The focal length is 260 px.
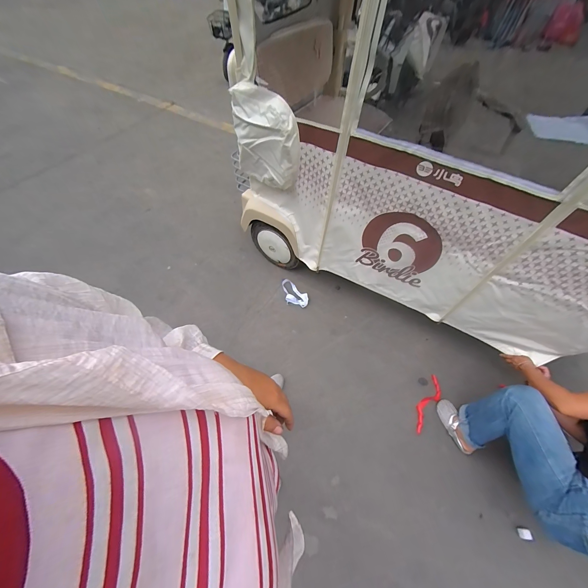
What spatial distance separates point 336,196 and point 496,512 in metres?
1.53

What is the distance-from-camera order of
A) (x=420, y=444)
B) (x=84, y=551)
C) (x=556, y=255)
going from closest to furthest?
(x=84, y=551)
(x=556, y=255)
(x=420, y=444)

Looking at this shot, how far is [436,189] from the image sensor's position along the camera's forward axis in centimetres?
91.9

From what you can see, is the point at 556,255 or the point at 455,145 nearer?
the point at 556,255

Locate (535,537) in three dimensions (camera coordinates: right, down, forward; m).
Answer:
(0.976, 0.983, 1.038)

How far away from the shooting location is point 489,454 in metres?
1.20

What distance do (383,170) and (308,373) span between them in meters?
1.06

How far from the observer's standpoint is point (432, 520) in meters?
1.12

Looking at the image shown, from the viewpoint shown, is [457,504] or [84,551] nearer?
[84,551]

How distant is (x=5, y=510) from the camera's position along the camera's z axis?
12.9 cm

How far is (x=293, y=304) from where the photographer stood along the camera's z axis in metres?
1.68

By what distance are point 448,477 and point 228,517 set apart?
55.78 inches

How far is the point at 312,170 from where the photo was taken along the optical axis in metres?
1.12

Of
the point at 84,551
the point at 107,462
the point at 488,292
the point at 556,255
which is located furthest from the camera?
the point at 488,292

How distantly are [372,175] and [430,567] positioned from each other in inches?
62.27

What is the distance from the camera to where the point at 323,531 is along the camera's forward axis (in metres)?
1.10

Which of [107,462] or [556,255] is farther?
[556,255]

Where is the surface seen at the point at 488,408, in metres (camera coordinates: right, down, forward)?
(0.800, 0.469, 1.055)

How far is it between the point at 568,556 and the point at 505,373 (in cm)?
67.7

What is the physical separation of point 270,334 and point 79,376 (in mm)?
1457

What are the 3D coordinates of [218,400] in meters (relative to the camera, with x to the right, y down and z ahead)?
(-0.070, 0.099, 0.239)

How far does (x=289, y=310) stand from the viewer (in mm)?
1679

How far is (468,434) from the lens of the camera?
1177 mm
